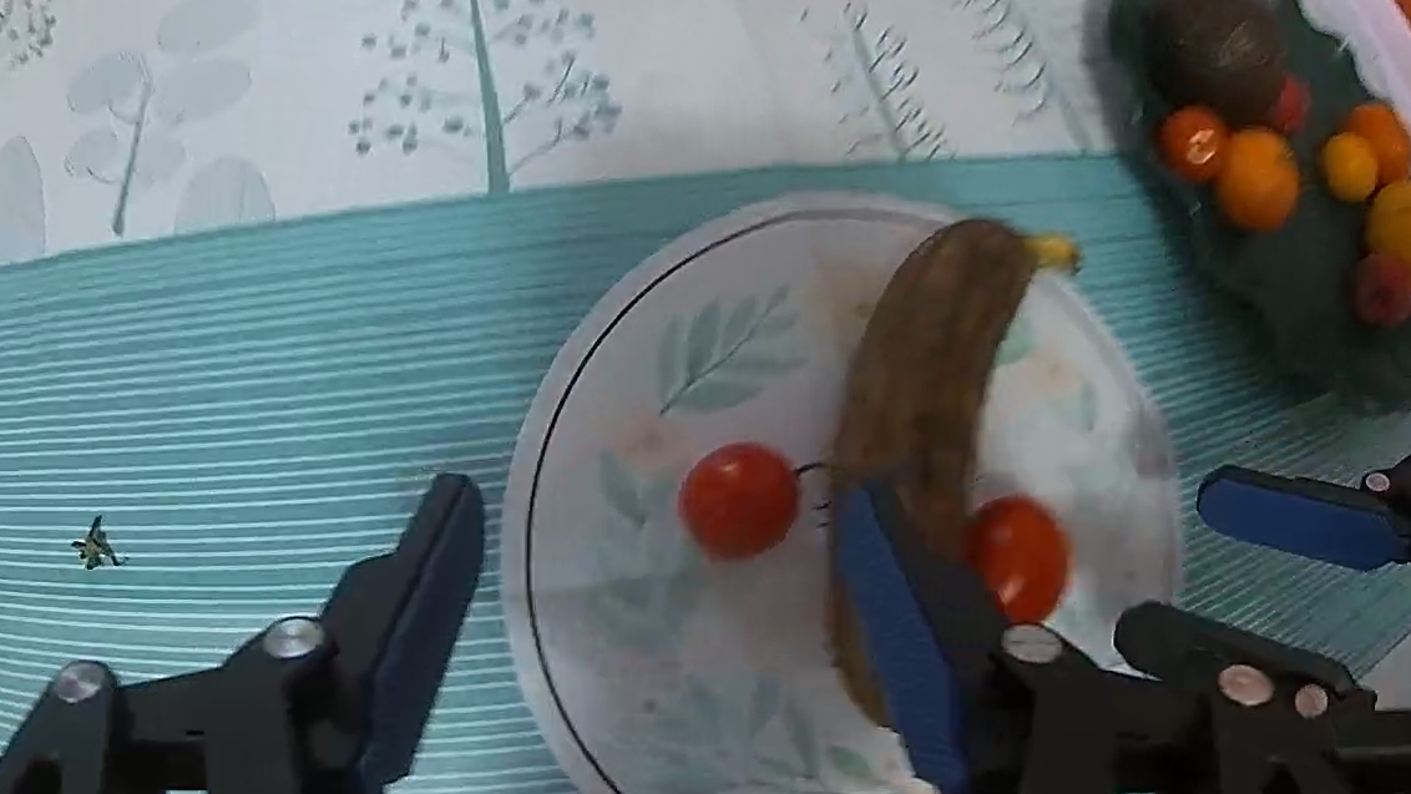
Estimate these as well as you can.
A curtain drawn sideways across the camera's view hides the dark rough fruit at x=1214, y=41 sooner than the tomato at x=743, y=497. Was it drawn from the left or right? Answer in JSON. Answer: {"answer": "right"}
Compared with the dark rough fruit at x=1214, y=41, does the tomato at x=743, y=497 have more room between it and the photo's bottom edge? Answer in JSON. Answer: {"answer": "no"}
